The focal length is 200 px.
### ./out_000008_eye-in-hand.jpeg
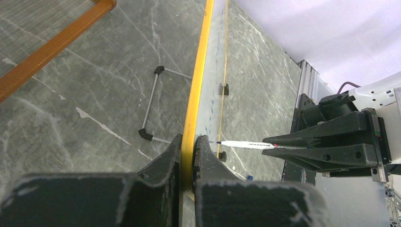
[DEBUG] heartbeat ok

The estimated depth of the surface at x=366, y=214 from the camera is 25 inches.
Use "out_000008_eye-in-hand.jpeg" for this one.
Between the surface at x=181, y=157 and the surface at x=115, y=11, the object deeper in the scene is the surface at x=115, y=11.
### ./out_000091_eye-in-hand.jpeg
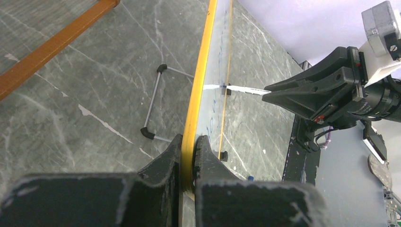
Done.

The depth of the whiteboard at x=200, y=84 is 5 inches.
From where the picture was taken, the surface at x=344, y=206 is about 23 inches away.
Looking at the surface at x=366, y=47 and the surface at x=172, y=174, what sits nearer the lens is the surface at x=172, y=174.
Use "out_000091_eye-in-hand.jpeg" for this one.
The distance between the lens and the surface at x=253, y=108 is 20 inches.
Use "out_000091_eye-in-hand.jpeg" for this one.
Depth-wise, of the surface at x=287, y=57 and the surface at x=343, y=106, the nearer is the surface at x=343, y=106.
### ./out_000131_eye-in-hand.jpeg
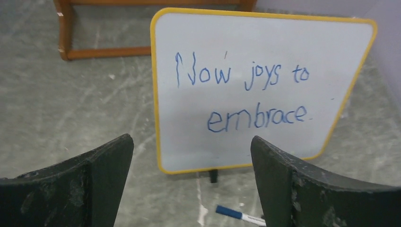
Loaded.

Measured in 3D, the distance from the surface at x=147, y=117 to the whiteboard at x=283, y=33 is 12 inches.
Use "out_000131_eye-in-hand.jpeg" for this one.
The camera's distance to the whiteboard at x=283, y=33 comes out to 11 inches.
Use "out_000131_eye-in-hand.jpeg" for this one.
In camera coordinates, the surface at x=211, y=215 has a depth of 15 inches.
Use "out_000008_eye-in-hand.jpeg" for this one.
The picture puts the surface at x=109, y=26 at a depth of 15 inches.
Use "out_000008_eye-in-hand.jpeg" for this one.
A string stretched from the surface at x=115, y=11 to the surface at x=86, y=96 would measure 8 inches.
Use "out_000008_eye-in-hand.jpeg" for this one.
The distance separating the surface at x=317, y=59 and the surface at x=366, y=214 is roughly 21 inches.
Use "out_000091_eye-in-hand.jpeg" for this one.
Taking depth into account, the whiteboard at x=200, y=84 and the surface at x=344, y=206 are 27 inches apart.
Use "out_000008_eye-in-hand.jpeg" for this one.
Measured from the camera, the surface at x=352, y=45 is 27 inches away.
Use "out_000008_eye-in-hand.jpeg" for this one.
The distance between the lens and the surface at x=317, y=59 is 30 inches.
